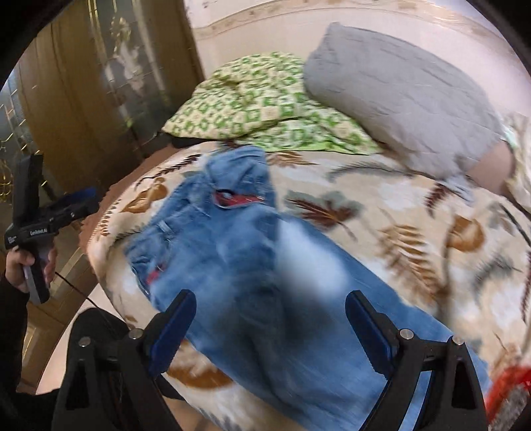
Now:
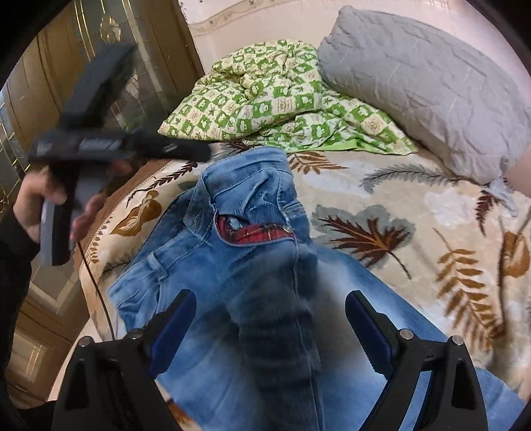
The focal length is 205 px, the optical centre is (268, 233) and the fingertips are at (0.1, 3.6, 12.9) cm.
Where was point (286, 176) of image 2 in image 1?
[264, 166]
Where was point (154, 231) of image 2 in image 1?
[162, 207]
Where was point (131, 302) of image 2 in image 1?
[144, 256]
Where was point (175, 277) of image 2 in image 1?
[181, 236]
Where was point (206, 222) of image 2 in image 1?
[206, 199]
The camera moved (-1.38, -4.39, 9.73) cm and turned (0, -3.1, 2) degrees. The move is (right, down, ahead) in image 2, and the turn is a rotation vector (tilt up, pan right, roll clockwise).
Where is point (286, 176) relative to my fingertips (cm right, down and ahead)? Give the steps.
Same point in image 1: (264, 166)
Lens distortion: too large to triangulate
Depth by eye ≈ 20.5 cm
Right of the camera ≈ 1.8 cm
Down from the camera ≈ -5.9 cm
From the fingertips = (right, down, depth) − fingertips = (1.8, -5.9, 20.5) − (0.1, 3.6, 12.9) = (1.7, -9.5, 7.6) cm
Between the fingers? no
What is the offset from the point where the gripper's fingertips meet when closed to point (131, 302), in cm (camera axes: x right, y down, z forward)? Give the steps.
Same point in image 1: (144, 256)
Lens distortion: too large to triangulate
Depth by eye ≈ 21.0 cm
Right of the camera ≈ -17.8 cm
Down from the camera ≈ 9.0 cm
From the fingertips = (right, down, depth) − fingertips = (-17.8, 9.0, 21.0) − (0.1, 3.6, 12.9) = (-17.9, 5.4, 8.1) cm
Between the fingers? no
